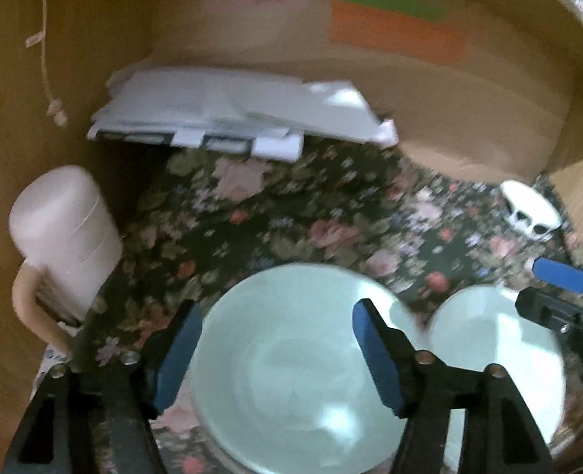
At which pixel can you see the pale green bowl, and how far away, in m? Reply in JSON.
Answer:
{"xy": [295, 372], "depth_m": 0.182}

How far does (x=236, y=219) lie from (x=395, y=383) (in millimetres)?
269

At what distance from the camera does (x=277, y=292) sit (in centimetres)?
18.6

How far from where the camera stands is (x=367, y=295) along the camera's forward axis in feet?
0.616

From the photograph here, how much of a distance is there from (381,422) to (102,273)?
22.6 cm

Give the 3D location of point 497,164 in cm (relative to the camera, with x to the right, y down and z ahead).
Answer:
(41.5, -14.2, 40.9)

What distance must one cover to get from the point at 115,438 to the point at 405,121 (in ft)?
1.530

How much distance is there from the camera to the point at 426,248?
1.000 ft

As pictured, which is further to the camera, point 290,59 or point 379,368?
point 290,59

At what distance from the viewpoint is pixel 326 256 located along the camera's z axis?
0.287 metres

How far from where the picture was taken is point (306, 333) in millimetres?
194

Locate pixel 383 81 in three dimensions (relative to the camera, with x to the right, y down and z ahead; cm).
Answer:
(13.9, -22.8, 33.4)

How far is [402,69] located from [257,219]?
11.95 inches

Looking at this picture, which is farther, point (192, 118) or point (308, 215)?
point (308, 215)

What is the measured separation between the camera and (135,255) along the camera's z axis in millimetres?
213

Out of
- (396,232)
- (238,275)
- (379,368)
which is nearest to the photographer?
(379,368)

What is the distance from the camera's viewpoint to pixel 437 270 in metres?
0.282

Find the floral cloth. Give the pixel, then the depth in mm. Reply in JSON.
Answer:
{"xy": [278, 223], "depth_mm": 314}

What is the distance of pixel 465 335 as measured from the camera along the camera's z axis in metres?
0.211
